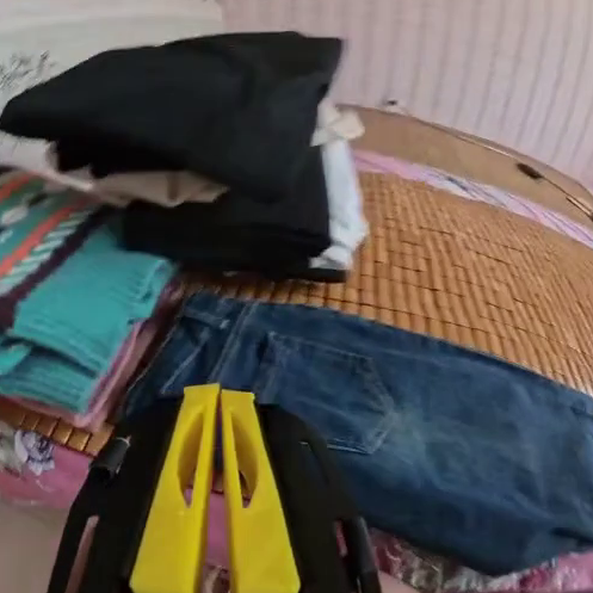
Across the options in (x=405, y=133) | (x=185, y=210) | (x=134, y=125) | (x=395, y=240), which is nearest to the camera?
(x=134, y=125)

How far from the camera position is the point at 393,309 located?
0.622m

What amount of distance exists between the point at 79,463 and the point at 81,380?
0.152m

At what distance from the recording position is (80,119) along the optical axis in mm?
295

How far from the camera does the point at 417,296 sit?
664mm

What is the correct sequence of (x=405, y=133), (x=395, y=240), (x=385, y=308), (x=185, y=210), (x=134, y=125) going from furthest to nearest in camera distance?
(x=405, y=133) > (x=395, y=240) > (x=385, y=308) > (x=185, y=210) > (x=134, y=125)

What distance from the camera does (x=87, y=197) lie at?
0.460 metres

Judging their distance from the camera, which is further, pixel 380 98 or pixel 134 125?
pixel 380 98

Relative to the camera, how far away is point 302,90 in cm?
38.2

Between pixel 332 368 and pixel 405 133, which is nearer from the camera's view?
pixel 332 368

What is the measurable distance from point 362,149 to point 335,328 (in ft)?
3.836

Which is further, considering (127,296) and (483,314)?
(483,314)

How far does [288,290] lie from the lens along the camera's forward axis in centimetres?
62.1

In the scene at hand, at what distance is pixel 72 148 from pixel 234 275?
1.206ft

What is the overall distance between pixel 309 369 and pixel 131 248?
0.929ft

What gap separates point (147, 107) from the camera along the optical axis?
315 mm

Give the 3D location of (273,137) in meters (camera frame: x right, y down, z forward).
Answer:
(-0.018, -0.175, 0.358)

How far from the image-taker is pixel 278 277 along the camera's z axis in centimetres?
60.2

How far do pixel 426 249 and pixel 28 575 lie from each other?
59.98 inches

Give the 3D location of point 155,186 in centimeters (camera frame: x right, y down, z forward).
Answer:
(-16.7, -14.4, 39.1)

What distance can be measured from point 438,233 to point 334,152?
47.1 cm

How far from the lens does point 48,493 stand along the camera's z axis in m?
0.365

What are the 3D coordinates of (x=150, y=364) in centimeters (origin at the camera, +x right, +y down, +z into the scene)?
(-21.6, 9.6, 46.1)
